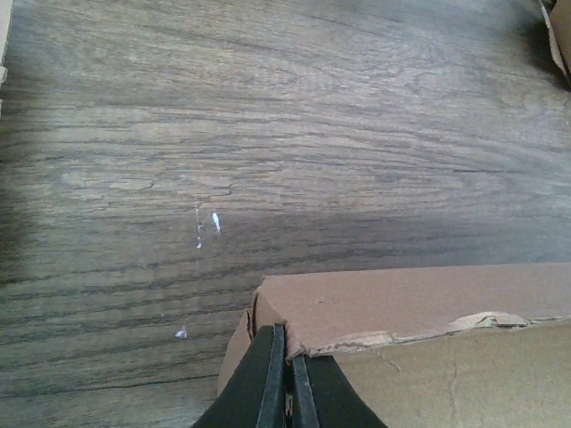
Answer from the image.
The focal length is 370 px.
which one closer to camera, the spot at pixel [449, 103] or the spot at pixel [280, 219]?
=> the spot at pixel [280, 219]
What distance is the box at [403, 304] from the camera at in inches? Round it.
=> 4 inches
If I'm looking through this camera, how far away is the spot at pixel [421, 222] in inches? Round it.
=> 10 inches
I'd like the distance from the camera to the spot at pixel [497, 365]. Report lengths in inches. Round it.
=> 5 inches
